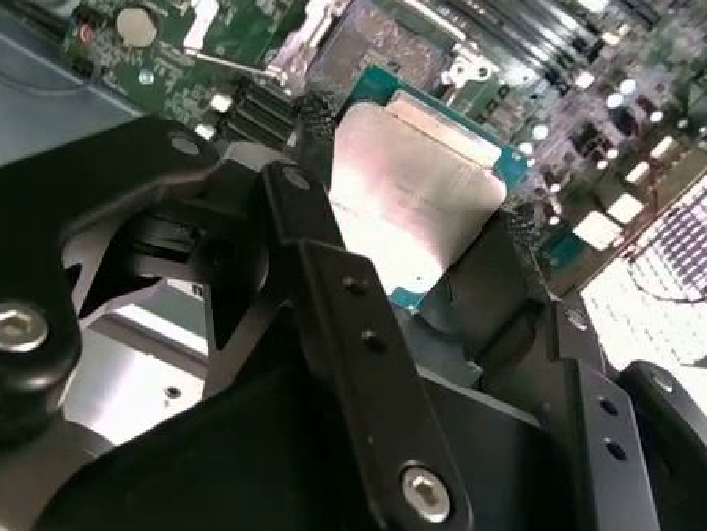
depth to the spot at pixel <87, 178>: 87 millimetres
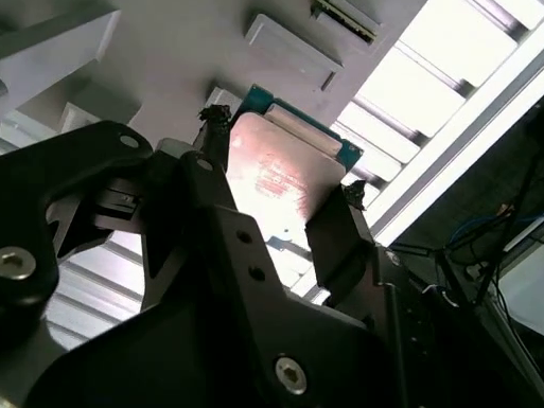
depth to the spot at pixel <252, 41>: 230 millimetres
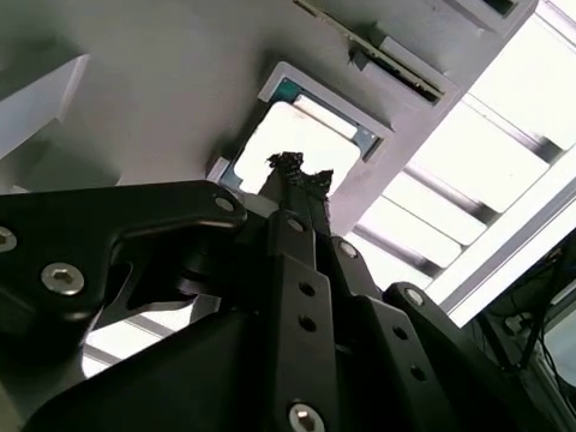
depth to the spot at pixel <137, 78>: 198 millimetres
